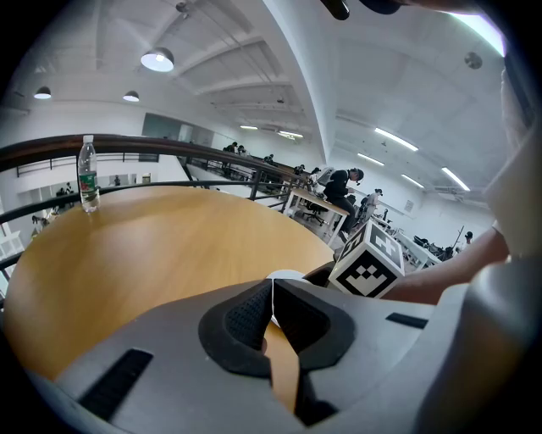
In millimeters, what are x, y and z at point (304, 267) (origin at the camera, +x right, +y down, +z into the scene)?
(93, 148, 344)

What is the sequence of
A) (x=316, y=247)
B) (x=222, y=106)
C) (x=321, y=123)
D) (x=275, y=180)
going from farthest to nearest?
(x=222, y=106), (x=275, y=180), (x=321, y=123), (x=316, y=247)

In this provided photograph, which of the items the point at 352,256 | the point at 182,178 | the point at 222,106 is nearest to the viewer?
the point at 352,256

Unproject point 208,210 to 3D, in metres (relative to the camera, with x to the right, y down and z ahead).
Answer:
(-0.245, -0.020, 0.467)

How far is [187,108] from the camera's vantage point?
13.139 feet

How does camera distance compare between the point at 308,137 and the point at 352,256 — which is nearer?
the point at 352,256

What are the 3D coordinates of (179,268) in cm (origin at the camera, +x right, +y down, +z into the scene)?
(-18.3, 10.4, 21.0)

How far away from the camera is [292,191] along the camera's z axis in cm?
205.2

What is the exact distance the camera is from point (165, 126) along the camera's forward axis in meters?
3.729

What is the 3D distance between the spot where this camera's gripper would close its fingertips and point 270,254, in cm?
24.8

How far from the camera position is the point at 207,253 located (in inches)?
10.79

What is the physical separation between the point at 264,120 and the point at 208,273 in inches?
280.34

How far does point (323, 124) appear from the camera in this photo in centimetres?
247.5

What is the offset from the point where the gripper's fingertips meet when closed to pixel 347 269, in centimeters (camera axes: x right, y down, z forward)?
(7.7, 0.6, 1.5)

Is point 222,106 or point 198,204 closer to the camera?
point 198,204

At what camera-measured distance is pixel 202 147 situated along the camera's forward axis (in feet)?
2.171

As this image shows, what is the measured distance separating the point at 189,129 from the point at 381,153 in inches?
345.10

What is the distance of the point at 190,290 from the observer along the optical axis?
18.1 centimetres

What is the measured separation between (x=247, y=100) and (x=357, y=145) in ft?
16.750

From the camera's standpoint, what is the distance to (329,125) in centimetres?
315.8

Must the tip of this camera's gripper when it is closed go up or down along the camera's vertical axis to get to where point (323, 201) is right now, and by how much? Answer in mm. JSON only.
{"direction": "up", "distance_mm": 287}

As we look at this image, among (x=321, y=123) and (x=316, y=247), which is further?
(x=321, y=123)

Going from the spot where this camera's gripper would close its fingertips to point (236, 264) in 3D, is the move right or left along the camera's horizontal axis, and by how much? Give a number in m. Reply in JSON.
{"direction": "left", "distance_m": 0.088}

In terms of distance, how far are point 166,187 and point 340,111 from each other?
197.49 inches

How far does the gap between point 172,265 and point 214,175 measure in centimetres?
540.4

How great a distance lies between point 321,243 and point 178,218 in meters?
0.546

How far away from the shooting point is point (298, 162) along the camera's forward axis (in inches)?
229.58
